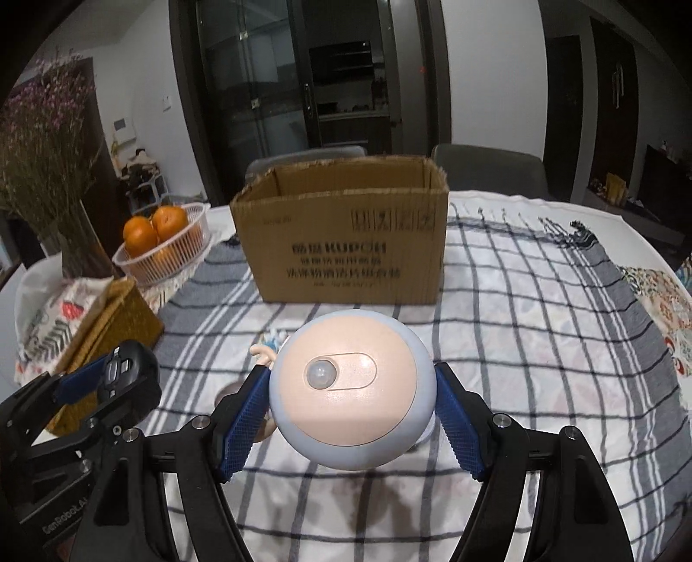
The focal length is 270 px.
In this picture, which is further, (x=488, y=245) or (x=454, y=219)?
(x=454, y=219)

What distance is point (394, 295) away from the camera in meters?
0.315

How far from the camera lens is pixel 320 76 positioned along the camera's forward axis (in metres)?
2.553

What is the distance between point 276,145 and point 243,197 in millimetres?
1425

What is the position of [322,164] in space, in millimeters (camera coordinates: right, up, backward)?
(-39, 191, -347)

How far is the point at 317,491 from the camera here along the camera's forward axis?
0.587 feet

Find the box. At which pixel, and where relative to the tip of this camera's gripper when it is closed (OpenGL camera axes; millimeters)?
[342,242], offset (-9, 93, -142)

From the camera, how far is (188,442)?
60 millimetres

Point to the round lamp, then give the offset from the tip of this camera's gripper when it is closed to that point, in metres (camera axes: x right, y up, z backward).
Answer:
(350, 389), offset (-0.001, 0.004, 0.038)

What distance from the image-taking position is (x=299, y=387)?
0.095 meters

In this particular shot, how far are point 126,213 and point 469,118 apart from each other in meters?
2.222

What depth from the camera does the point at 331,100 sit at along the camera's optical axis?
279.6 cm

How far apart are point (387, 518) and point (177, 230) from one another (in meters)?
0.546

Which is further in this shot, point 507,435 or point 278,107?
point 278,107

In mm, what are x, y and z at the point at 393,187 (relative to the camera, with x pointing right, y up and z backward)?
(63, 159, -358)

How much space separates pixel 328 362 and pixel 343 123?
339.6 cm

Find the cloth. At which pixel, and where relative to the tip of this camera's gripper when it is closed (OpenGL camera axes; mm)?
[519, 329], offset (205, -2, -146)

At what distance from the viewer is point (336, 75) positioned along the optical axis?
2538 millimetres

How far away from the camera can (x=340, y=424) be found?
0.086 metres
